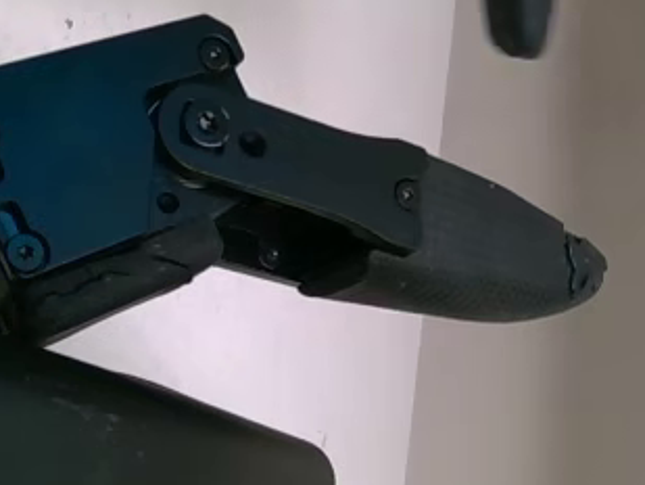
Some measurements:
what is distance between the spot at pixel (97, 105) and the spot at pixel (539, 429)
Give it in centimetres. Roughly is fine. Digits only. 72
what is distance between the spot at pixel (575, 84) and the spot at pixel (560, 107)
Give it in centimetres. Roughly is fine. Digits only. 3
what is distance between the spot at pixel (337, 394) and the spot at pixel (182, 187)
Give it in centimetres. Roughly is fine. Digits only. 44
